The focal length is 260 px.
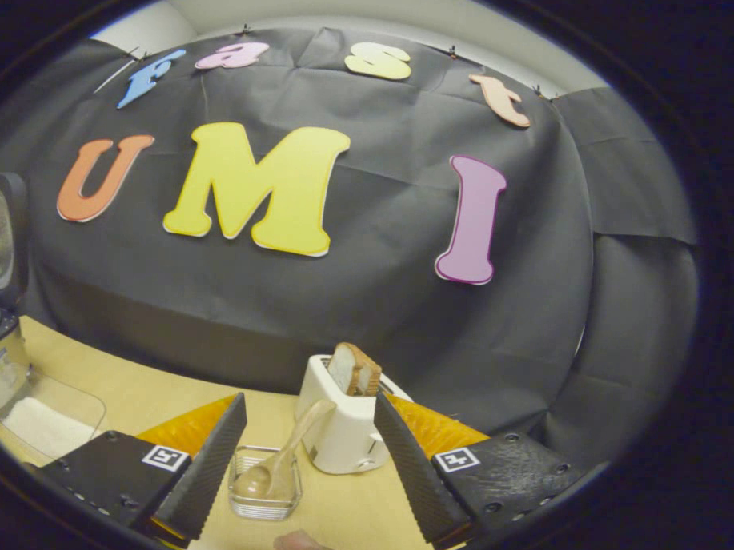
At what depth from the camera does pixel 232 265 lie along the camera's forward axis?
0.445m

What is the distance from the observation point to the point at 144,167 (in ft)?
1.253

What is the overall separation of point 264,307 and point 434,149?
54.5 centimetres

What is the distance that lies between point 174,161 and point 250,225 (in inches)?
10.17

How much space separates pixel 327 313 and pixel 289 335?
87 mm

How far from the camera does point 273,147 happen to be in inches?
18.27

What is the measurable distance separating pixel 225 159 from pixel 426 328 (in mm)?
575

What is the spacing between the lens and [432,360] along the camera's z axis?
0.547 meters

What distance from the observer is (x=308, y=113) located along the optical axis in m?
0.483

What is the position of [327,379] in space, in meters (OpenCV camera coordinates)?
(-0.051, 0.167, 0.345)

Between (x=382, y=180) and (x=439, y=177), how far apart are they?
0.443 ft

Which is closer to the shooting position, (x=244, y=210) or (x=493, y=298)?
(x=244, y=210)

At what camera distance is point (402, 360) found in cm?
53.0

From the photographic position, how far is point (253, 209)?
454 mm

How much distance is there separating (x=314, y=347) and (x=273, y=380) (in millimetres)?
120

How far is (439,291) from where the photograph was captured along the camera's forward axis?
0.537 m

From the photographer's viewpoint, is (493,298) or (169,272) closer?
(169,272)

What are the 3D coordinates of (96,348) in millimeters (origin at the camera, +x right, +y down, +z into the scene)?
(-629, 183, 346)

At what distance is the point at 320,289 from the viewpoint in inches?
18.83

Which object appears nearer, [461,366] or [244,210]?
[244,210]

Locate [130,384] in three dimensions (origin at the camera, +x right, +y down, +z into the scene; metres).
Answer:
(-0.430, 0.224, 0.297)
